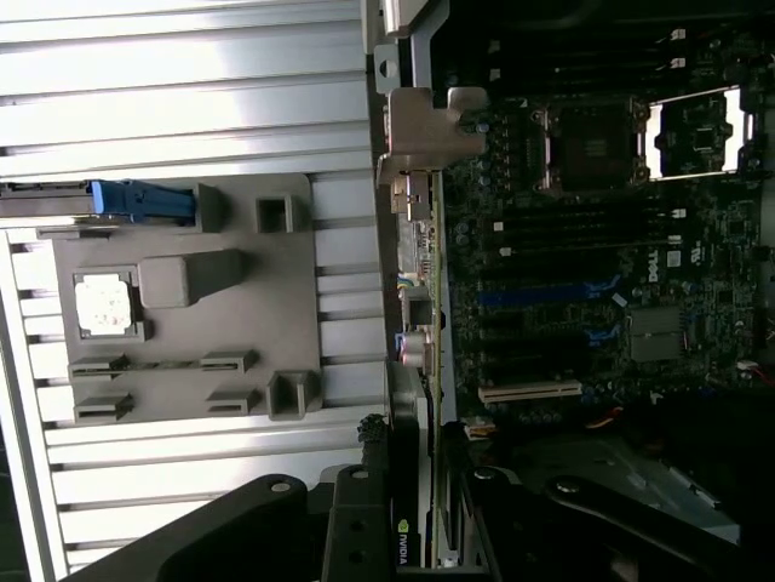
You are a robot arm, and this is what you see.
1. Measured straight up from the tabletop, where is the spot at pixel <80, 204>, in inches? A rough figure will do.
6 inches.
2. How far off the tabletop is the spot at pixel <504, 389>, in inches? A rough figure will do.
1 inch.
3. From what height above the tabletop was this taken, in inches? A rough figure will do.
16 inches.
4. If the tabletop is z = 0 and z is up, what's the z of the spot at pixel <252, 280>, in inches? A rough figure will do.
0 inches.
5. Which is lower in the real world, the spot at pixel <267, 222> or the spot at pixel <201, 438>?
The spot at pixel <201, 438>.
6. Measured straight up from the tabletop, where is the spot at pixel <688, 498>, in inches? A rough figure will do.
5 inches.
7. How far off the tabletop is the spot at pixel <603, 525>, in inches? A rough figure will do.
13 inches.
